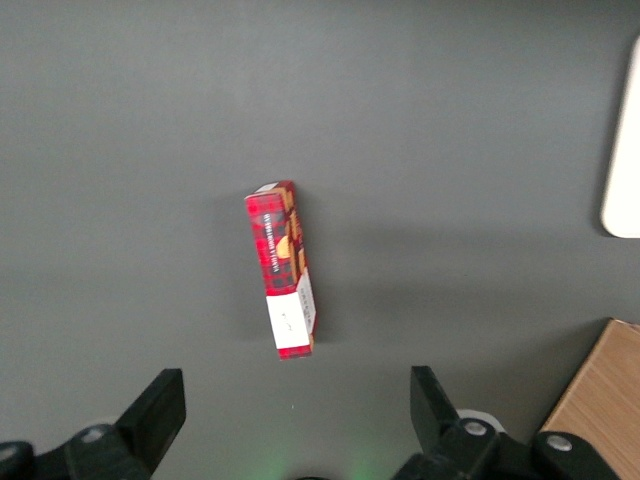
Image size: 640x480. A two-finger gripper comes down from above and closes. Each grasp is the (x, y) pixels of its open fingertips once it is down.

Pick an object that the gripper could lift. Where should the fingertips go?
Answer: [[253, 278], [313, 272]]

